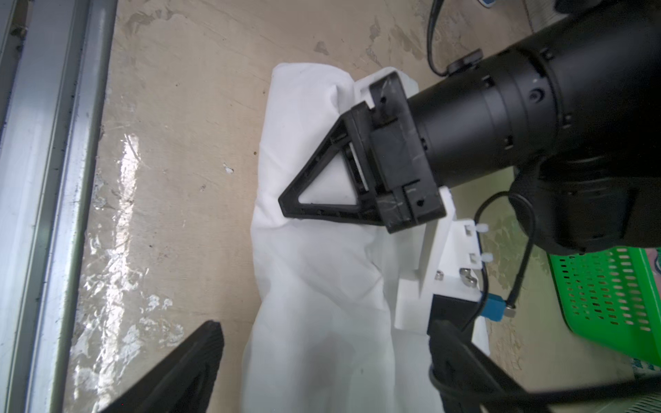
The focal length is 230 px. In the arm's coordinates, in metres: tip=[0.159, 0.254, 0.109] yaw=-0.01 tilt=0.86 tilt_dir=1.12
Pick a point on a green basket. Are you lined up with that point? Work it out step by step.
Green basket: at (595, 303)
Spot straight below the gripper: (272, 309)
Error right in the picture ~ 0.403 m
Error up in the picture ~ -0.004 m
Picture right, in the arm's axes = (cos(yaw), sin(yaw)) = (cos(-0.01), sin(-0.01)) = (1.000, -0.010)
Picture up, in the arm's axes = (-sin(yaw), cos(yaw)) = (0.010, 1.000)
Move = error right * picture right + error up * picture up = 0.403 * (1.000, -0.010) + (-0.004) * (0.010, 1.000) = (0.403, -0.008) m
Goal = tip + move = (0.159, 0.254) + (0.403, -0.008) = (0.562, 0.246) m
Distance to move = sqrt(0.403**2 + (-0.008)**2) = 0.403 m
Lined up (within 0.02 m)? 0.403 >= 0.02, so no
